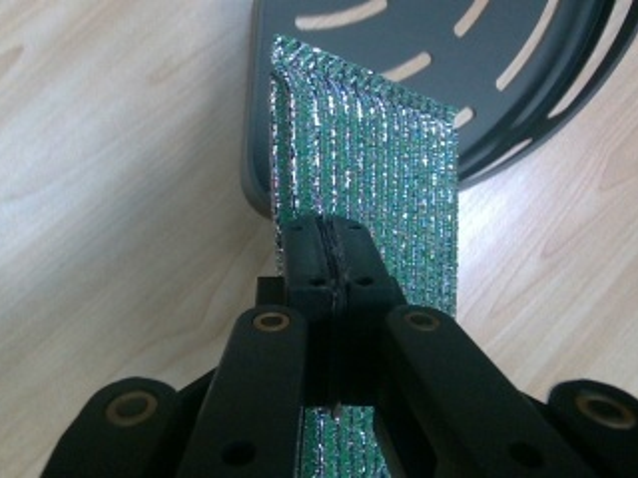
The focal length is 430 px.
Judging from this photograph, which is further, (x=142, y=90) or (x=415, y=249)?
(x=142, y=90)

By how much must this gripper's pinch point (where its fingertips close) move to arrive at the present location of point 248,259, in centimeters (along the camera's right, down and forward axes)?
(-3.7, 0.3, 11.2)

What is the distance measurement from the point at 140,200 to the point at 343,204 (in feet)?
0.386

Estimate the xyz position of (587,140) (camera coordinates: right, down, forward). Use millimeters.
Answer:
(164, -61, 280)

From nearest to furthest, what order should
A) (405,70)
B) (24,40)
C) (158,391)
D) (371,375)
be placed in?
(158,391) < (371,375) < (24,40) < (405,70)

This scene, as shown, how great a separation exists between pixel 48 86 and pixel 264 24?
0.376 ft

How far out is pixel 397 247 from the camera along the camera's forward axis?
169 millimetres

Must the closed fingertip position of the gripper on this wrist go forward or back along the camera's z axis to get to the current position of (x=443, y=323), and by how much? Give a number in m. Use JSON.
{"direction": "back", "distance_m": 0.038}

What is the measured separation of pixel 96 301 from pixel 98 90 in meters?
0.107

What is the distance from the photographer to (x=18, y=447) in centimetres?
19.6

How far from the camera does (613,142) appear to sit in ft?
0.933

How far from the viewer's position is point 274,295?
0.301ft

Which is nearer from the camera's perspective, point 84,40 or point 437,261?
point 437,261

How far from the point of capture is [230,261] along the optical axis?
224 mm

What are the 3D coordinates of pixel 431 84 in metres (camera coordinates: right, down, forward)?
(0.064, -0.088, 0.253)

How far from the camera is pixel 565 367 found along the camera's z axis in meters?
0.272

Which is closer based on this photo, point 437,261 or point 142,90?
point 437,261

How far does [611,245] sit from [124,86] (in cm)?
29.9

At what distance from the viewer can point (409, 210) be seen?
0.172m

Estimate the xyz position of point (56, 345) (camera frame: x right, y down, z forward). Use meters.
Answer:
(-0.129, 0.053, 0.202)

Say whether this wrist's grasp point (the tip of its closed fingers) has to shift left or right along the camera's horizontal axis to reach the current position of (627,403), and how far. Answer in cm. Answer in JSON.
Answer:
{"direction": "right", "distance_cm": 4.2}

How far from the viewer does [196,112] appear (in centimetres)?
22.1

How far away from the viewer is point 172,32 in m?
0.219

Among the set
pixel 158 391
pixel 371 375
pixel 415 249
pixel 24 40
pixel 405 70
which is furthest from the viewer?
pixel 405 70

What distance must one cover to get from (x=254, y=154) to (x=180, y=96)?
4.8 centimetres

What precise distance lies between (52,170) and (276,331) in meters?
0.187

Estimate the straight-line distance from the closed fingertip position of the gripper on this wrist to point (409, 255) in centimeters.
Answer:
6.8
